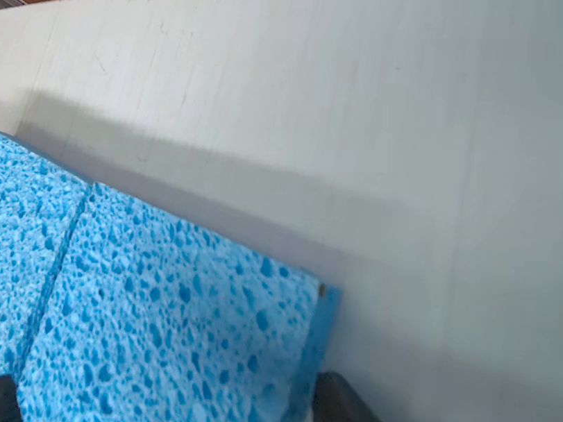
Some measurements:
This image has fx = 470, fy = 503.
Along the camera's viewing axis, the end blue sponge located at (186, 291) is 12 centimetres out.
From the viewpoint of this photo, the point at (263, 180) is 13 centimetres away.
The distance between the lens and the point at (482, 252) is 11 centimetres.
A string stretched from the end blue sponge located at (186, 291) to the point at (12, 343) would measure 6 centimetres.
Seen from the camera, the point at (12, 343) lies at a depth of 13 centimetres.
